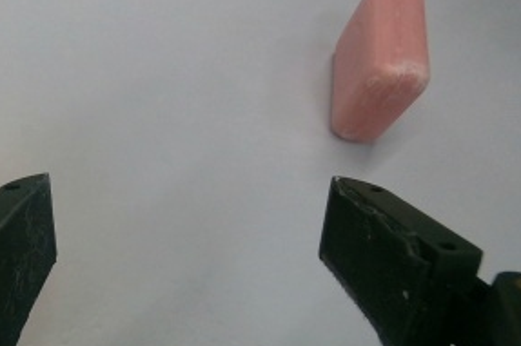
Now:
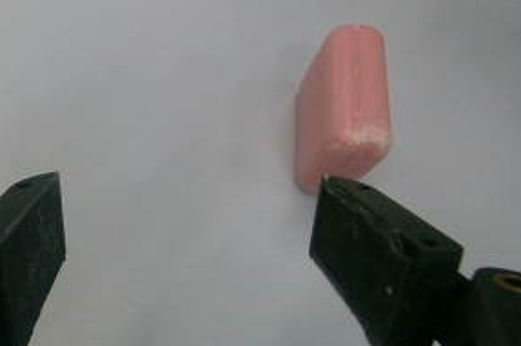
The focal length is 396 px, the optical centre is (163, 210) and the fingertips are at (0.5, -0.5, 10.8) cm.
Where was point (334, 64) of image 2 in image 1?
[375, 9]
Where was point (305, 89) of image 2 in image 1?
[342, 44]
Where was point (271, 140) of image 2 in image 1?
[306, 91]
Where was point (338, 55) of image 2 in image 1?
[379, 1]
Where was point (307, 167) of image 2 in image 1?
[343, 108]
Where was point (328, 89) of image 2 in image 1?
[369, 30]
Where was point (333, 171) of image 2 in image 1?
[369, 108]
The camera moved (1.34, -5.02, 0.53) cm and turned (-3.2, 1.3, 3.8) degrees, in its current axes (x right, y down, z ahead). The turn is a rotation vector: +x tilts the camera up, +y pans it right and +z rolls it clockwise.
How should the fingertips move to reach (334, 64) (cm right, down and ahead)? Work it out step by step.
Match in image 1: (375, 9)
Lens distortion: small
Corrected for the turn = (375, 9) rotated by (3.2, -1.3, -3.8) degrees = (355, -31)
Shift in y = -31 - 64 = -95 px
Pixels from centre = -31 - 210 = -241 px
Depth = (focal length * move down - pixels from centre * move ahead) / shift = (396 * (-5.02) - (-241) * 0.53) / (-95) = (-1987.92 - (-127.73)) / (-95) = -1860.19 / (-95) = 19.6 cm
Right of the camera ~ 8.6 cm
Down from the camera ~ -7.3 cm
From the fingertips = (right, down, depth) - fingertips = (8.6, -7.3, 19.6) - (0.5, -0.5, 10.8) = (8.1, -6.8, 8.8) cm
Would the fingertips close on that exact spot? no
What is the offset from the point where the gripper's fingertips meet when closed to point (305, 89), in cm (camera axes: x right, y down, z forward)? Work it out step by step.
Match in image 1: (342, 44)
Lens distortion: small
Corrected for the turn = (342, 44) rotated by (3.2, -1.3, -3.8) degrees = (324, 8)
Shift in y = 8 - 89 = -81 px
Pixels from centre = 8 - 210 = -202 px
Depth = (focal length * move down - pixels from centre * move ahead) / shift = (396 * (-5.02) - (-202) * 0.53) / (-81) = (-1987.92 - (-107.06)) / (-81) = -1880.86 / (-81) = 23.2 cm
Right of the camera = (x - centre x) * depth / focal length = (305 - 163) * 23.2 / 396 = 8.3 cm
Down from the camera = (y - centre y) * depth / focal length = (89 - 210) * 23.2 / 396 = -7.1 cm
From the fingertips = (right, down, depth) - fingertips = (8.3, -7.1, 23.2) - (0.5, -0.5, 10.8) = (7.8, -6.6, 12.4) cm
Would the fingertips close on that exact spot? no
